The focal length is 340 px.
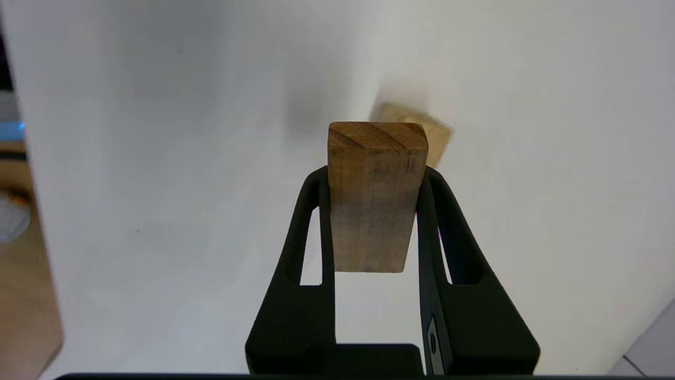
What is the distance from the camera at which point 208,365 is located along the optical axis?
0.350m

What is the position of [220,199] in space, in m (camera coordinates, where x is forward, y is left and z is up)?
(0.267, 0.092, -0.007)

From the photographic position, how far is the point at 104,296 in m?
0.283

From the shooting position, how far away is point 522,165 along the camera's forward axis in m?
0.323

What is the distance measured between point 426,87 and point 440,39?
35 mm

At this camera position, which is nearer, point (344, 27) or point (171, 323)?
point (344, 27)

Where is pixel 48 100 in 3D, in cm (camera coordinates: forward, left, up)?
(20.8, 17.8, 5.6)

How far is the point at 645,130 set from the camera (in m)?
0.329

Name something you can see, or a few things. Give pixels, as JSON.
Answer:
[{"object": "rectangular building blocks", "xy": [375, 201]}]

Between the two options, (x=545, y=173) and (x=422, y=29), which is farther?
(x=545, y=173)

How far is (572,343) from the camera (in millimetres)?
361

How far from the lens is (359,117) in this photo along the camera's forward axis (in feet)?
0.859

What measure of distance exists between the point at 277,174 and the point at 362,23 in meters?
0.125

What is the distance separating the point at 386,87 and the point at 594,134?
22.1cm

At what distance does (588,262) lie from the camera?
38.7 cm

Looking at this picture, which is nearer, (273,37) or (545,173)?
(273,37)

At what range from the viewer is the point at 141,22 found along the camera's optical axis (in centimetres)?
20.2

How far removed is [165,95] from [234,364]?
0.283m
